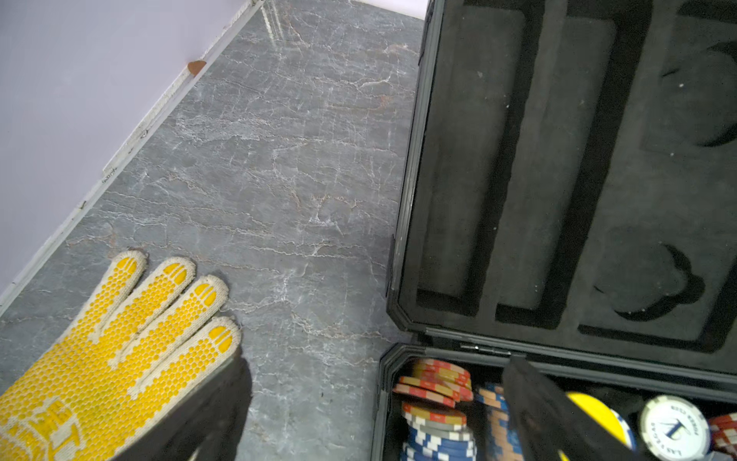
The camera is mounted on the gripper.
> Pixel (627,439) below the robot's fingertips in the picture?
Yes.
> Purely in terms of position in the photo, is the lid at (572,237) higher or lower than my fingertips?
In the photo, the lid at (572,237) appears higher than the fingertips.
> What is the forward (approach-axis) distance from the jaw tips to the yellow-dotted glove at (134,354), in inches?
2.8 in ahead.
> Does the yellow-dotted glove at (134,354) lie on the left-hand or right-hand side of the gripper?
Hmm, left.
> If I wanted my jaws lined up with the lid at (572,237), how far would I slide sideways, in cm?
Roughly 12.3 cm to the right.
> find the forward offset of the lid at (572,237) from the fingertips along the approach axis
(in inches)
I'd say 3.0 in.
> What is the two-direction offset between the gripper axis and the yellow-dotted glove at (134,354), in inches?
It's 7.0 in to the left and 3.2 in down.
